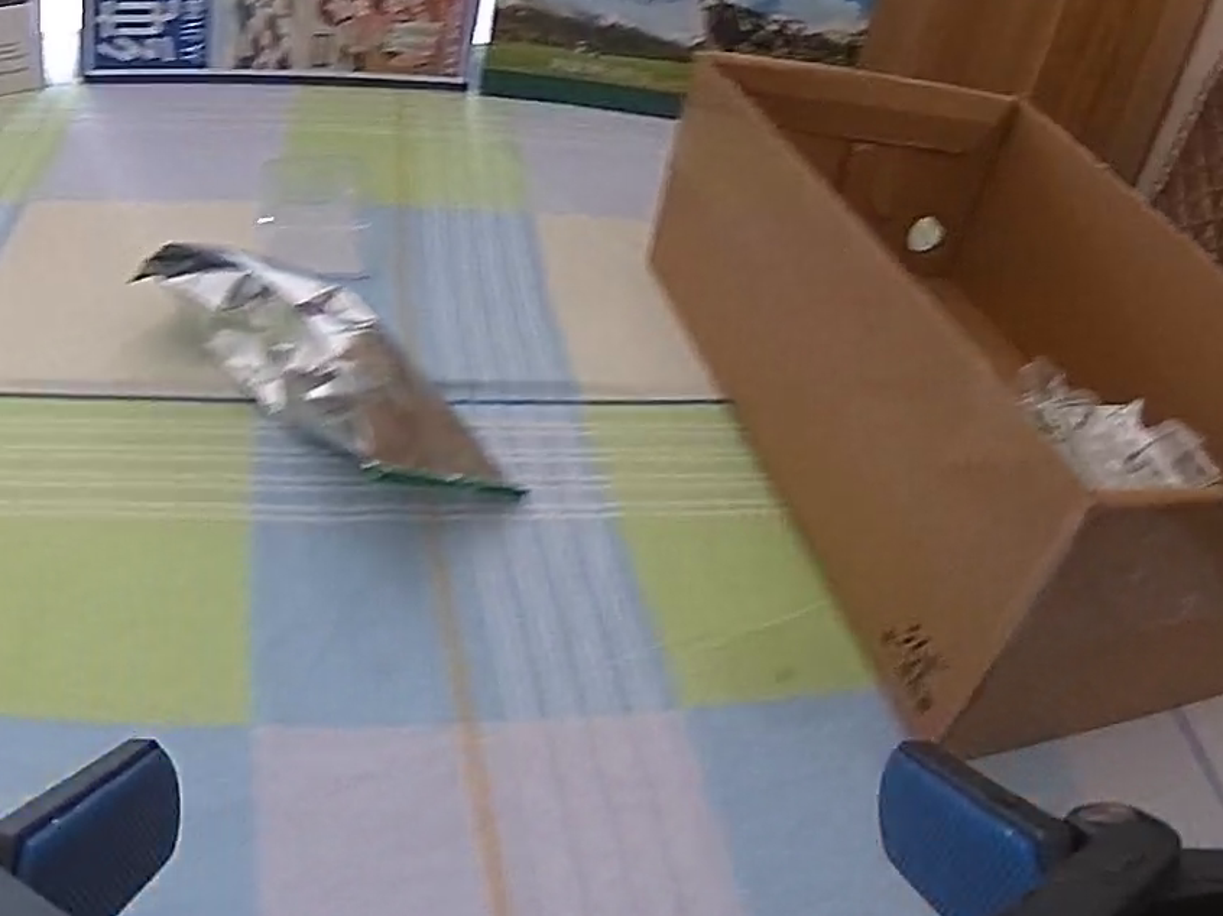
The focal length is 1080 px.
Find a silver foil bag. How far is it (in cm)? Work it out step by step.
Location: (299, 341)
Opposite edges: (287, 422), (383, 327)
Size in the image = sqrt((383 - 287)^2 + (422 - 327)^2) = 135 px
Actual size: about 5.5 cm
Distance from the camera = focal length * actual size / size in the image = 1080 * 5.5 / 135 = 44.0 cm
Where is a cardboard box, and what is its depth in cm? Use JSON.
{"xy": [1014, 603], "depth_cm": 30.6}
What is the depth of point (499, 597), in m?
0.388
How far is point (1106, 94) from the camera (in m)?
0.943
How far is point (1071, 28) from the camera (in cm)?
88.4
